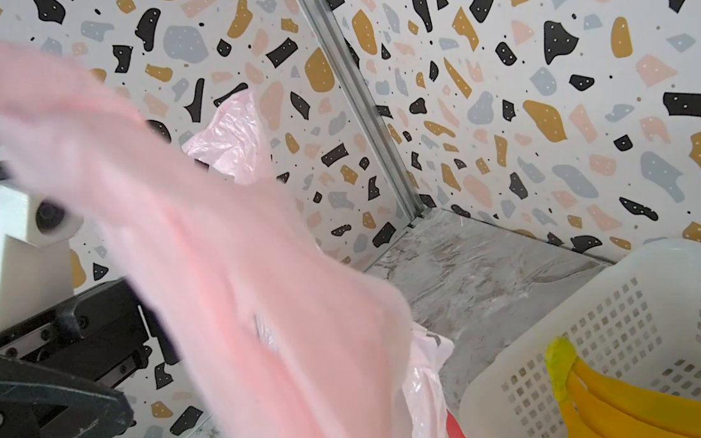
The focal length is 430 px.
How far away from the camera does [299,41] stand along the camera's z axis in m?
0.744

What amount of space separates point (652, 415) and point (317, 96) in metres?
0.642

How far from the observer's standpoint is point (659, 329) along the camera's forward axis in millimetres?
398

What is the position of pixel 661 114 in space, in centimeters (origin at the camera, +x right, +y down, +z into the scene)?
(29.1, -8.9, 39.7)

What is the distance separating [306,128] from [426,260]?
0.303 meters

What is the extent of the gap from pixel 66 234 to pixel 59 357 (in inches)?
2.54

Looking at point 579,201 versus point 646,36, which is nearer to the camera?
point 646,36

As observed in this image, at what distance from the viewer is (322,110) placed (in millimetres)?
786

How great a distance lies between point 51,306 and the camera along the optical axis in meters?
0.262

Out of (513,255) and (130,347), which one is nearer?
(130,347)

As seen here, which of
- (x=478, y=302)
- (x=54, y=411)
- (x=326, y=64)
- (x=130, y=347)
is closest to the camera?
(x=54, y=411)

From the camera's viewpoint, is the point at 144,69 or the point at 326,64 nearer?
the point at 144,69

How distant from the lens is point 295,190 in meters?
0.791

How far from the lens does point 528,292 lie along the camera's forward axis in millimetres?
559

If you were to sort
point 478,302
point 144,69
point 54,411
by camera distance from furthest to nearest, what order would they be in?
point 144,69, point 478,302, point 54,411

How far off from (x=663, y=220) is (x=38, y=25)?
2.619 feet

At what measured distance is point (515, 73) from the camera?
1.659ft

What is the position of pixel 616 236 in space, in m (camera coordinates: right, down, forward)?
(0.333, 0.022, 0.521)

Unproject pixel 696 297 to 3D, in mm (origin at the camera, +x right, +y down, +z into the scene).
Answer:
(316, 67, 373)

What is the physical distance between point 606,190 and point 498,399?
276 mm

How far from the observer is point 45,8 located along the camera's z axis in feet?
1.972

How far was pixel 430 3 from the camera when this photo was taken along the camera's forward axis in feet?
1.805

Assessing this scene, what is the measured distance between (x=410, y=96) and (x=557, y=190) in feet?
0.882
